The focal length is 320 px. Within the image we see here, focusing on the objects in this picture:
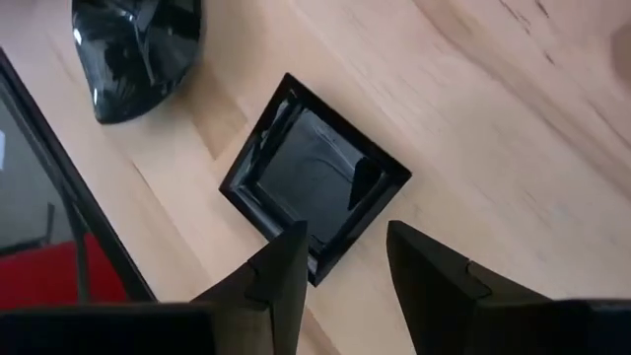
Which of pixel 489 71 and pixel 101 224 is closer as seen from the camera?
pixel 489 71

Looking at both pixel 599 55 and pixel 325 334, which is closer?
pixel 599 55

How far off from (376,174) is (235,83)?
0.085 m

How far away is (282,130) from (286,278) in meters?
0.086

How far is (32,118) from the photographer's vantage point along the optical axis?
0.801ft

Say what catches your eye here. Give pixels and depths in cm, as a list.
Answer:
- square plate [314, 187]: 14.1 cm

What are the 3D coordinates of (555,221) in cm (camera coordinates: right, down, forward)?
(8.0, 1.5, 10.9)

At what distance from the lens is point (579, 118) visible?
0.103 metres

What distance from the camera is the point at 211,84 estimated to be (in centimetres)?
16.6

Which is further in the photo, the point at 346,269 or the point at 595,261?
the point at 346,269

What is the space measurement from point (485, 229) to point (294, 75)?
4.02 inches

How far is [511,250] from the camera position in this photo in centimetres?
11.6

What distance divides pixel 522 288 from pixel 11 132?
1.161 ft

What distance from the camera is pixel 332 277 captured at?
0.149 meters

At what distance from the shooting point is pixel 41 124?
24.1 cm

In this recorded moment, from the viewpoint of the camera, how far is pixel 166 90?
0.157 meters

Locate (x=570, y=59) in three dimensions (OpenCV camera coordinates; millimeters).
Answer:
(80, -38, 102)

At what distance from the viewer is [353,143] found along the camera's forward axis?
13.0 cm
